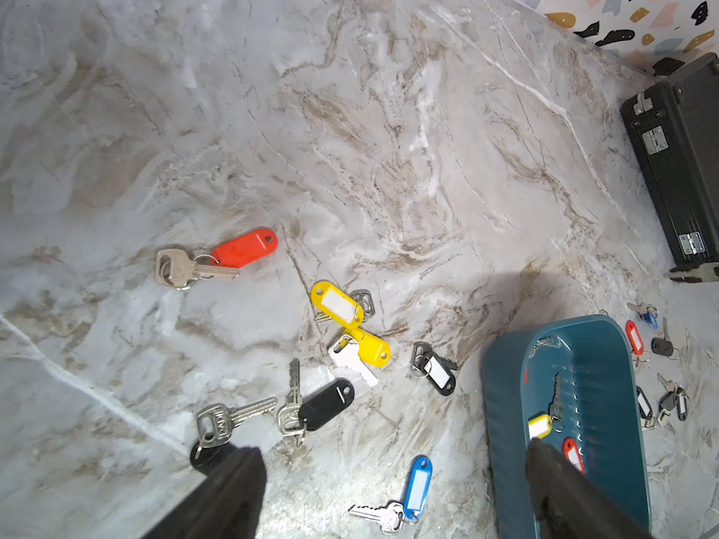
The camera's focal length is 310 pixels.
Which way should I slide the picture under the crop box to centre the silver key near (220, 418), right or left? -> Right.
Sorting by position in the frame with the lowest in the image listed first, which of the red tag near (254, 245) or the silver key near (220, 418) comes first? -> The silver key.
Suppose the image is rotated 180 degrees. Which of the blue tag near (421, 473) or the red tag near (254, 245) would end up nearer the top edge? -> The blue tag.
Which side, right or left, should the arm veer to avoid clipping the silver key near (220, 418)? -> Right.
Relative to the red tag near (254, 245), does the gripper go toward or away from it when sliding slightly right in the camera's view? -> Away from.
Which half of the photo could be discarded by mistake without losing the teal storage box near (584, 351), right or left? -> Left.
